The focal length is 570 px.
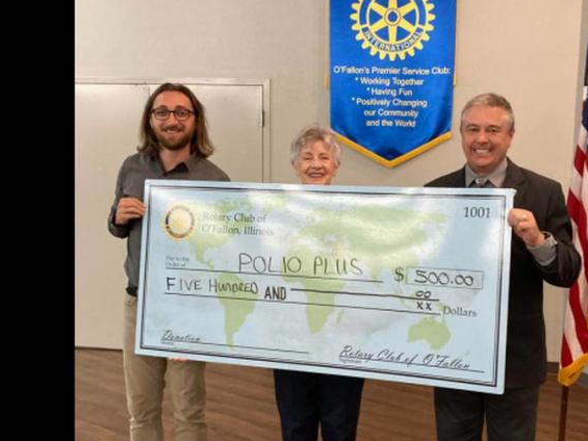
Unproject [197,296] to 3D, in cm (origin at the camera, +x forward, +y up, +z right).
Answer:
(198, -26, -33)

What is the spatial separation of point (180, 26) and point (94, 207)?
5.05 ft

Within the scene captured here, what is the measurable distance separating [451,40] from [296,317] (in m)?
2.79

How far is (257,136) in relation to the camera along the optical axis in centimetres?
432

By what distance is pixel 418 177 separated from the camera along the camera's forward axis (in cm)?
408

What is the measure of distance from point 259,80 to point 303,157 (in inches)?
97.3

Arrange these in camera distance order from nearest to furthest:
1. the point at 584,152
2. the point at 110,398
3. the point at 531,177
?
the point at 531,177, the point at 584,152, the point at 110,398

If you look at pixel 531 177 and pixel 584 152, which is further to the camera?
pixel 584 152

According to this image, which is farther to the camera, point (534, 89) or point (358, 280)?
point (534, 89)

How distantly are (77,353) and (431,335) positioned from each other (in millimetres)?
3681

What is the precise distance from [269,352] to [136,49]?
10.8ft

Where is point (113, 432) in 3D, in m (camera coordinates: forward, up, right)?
(3.18, -1.14, -0.96)

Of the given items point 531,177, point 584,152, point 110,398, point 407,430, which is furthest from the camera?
point 110,398

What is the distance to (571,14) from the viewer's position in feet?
12.3

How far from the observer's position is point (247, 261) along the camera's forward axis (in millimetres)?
1927

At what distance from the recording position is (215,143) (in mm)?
4402

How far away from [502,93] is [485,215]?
260 cm

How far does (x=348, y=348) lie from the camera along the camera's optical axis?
179 cm

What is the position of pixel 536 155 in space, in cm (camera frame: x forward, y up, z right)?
(388, 46, 170)

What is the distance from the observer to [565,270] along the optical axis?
1.57 m

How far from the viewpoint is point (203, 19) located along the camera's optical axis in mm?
4334

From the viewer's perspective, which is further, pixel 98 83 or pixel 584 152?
pixel 98 83

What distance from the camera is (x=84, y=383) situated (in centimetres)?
398
